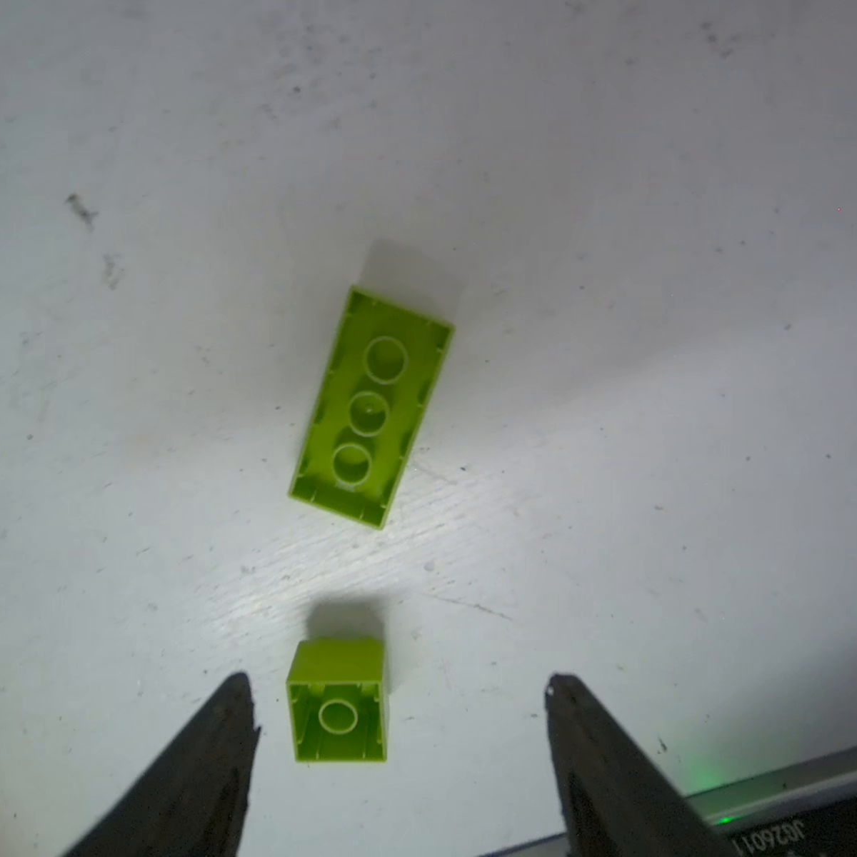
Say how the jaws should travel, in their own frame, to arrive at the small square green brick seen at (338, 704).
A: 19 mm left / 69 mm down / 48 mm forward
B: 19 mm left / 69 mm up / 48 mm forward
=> A: 19 mm left / 69 mm down / 48 mm forward
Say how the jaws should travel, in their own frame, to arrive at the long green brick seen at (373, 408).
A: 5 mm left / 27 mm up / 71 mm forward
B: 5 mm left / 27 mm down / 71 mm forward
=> A: 5 mm left / 27 mm up / 71 mm forward
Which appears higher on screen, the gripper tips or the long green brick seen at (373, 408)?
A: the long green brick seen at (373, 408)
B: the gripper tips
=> A: the long green brick seen at (373, 408)
